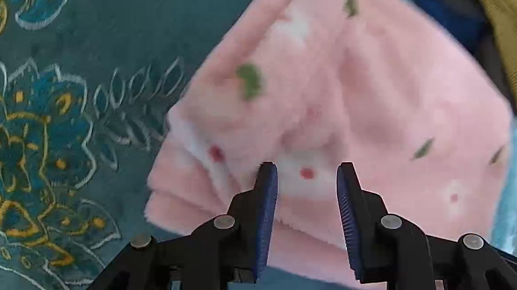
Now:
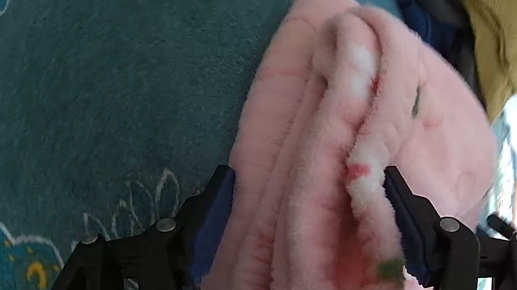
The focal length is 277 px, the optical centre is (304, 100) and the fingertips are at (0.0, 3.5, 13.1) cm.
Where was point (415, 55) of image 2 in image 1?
out of view
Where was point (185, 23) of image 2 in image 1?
out of view
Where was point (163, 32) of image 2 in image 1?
out of view
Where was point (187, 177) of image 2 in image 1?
[190, 65]
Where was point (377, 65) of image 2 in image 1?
out of view
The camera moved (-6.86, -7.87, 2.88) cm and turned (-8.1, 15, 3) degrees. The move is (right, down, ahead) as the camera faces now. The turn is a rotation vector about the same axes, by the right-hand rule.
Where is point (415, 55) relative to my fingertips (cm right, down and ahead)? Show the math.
Same point in image 1: out of view, so can't triangulate
Depth ≈ 12.7 cm
Right of the camera ≈ 5.5 cm
Down from the camera ≈ -2.2 cm
From the fingertips = (right, down, depth) - fingertips = (5.5, -2.2, 12.7) - (0.0, 3.5, 13.1) = (5.5, -5.7, -0.4) cm
Would the fingertips close on that exact spot? no
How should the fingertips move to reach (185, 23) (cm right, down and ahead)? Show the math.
Same point in image 1: out of view, so can't triangulate
Depth ≈ 13.5 cm
Right of the camera ≈ -6.4 cm
Down from the camera ≈ -4.1 cm
From the fingertips = (right, down, depth) - fingertips = (-6.4, -4.1, 13.5) - (0.0, 3.5, 13.1) = (-6.4, -7.6, 0.4) cm
Would the fingertips close on that exact spot? no
